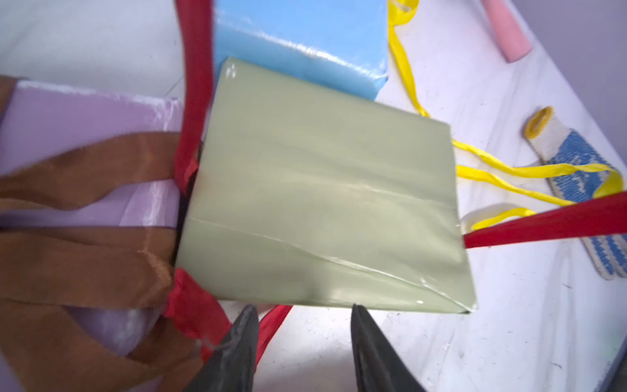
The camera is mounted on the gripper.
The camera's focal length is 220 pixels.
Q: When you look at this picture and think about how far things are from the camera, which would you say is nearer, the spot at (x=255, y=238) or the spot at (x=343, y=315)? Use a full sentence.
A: Comparing how far the spot at (x=255, y=238) and the spot at (x=343, y=315) are from the camera, the nearer is the spot at (x=255, y=238).
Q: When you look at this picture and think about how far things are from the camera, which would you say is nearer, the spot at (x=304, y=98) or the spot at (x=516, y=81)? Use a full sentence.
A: Comparing how far the spot at (x=304, y=98) and the spot at (x=516, y=81) are from the camera, the nearer is the spot at (x=304, y=98).
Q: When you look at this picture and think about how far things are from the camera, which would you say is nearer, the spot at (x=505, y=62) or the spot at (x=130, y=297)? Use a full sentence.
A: Comparing how far the spot at (x=505, y=62) and the spot at (x=130, y=297) are from the camera, the nearer is the spot at (x=130, y=297).
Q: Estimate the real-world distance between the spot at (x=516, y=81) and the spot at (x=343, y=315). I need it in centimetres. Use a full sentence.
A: The segment joining the spot at (x=516, y=81) and the spot at (x=343, y=315) has a length of 39.0 centimeters.
